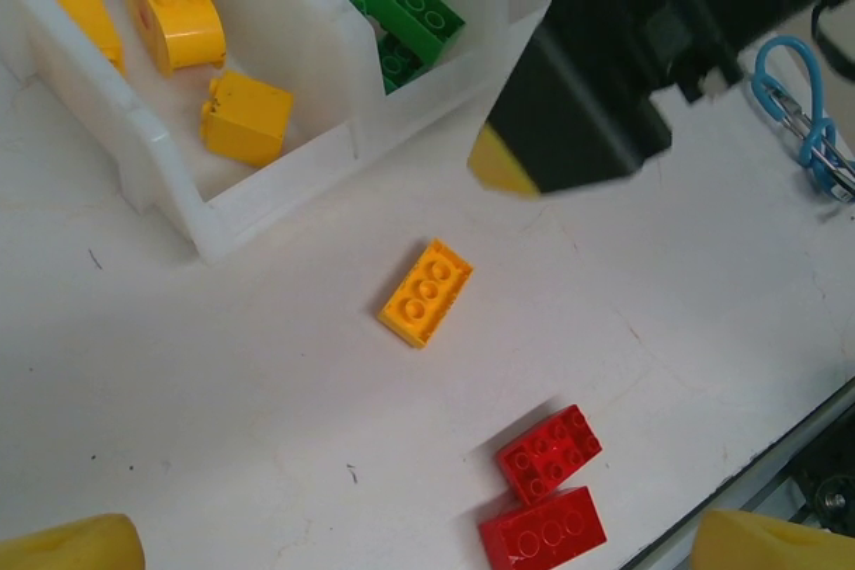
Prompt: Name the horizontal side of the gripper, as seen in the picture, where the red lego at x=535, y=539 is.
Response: right

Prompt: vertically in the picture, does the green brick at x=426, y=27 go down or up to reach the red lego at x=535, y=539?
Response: down

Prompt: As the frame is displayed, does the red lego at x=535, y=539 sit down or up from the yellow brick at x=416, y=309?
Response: down

